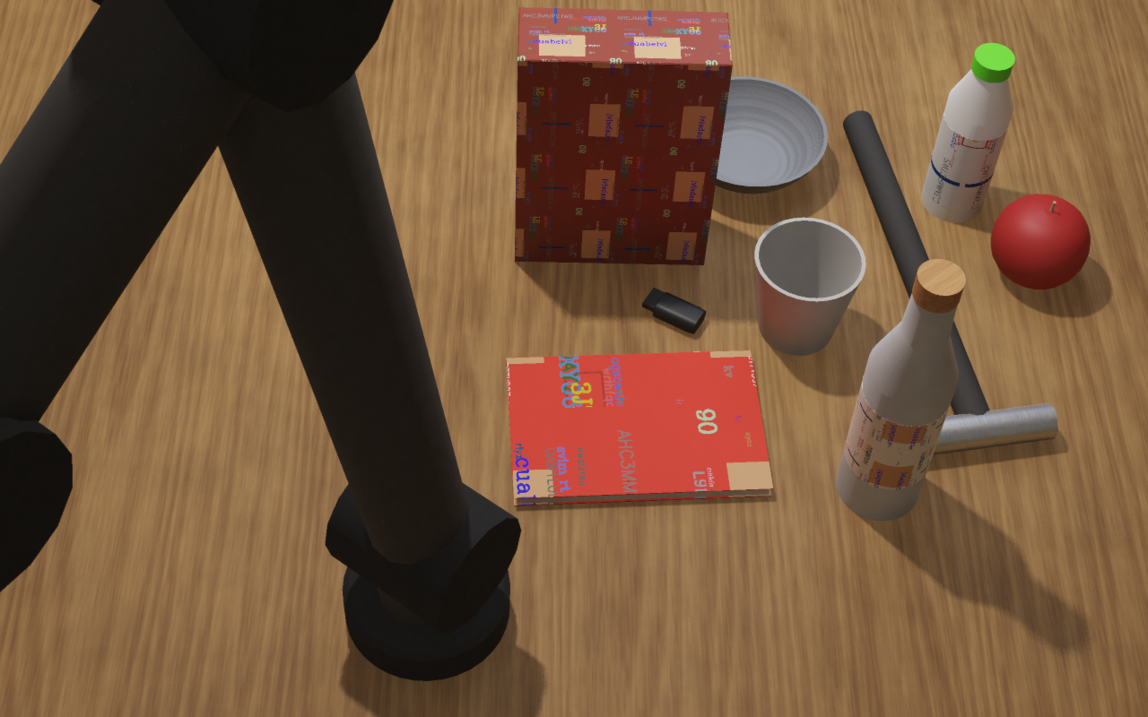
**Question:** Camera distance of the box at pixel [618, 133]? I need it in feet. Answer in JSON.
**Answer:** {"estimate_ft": 4.2}

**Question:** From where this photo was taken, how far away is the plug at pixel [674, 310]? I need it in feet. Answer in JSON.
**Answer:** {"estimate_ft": 4.4}

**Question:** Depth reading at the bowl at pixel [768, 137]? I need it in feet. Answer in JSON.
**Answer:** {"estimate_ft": 4.9}

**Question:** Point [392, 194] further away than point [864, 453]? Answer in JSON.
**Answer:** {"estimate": true}

